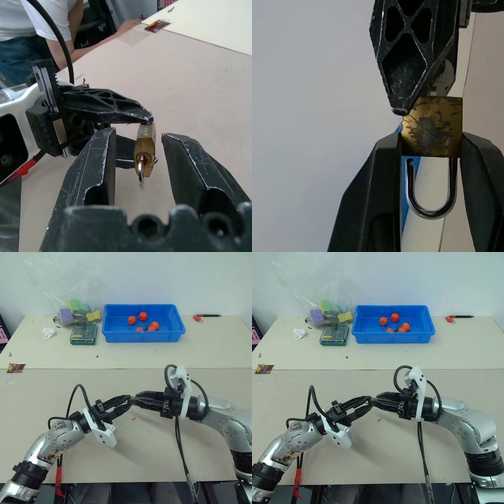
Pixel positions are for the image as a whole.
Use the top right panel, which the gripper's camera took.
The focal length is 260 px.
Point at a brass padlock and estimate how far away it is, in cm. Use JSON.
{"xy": [431, 126], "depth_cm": 10.1}
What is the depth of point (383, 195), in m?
0.067
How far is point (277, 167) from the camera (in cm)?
59.1
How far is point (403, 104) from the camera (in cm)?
7.8
